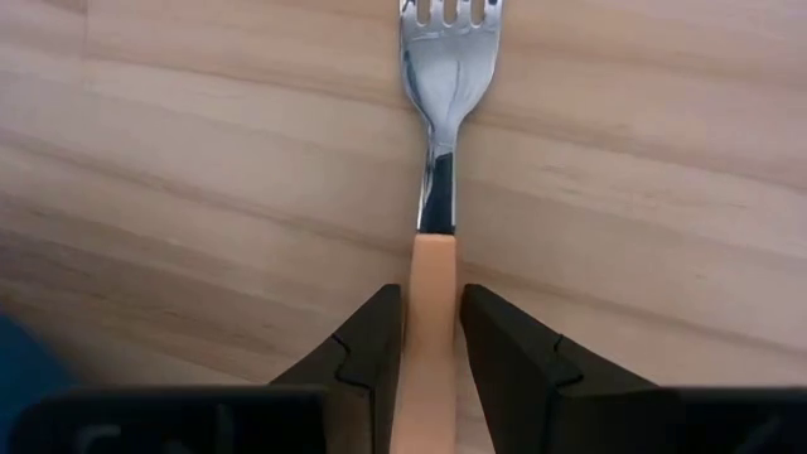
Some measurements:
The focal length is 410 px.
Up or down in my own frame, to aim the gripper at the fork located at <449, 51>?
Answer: Up
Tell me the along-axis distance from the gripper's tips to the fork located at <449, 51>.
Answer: Around 0.7 cm
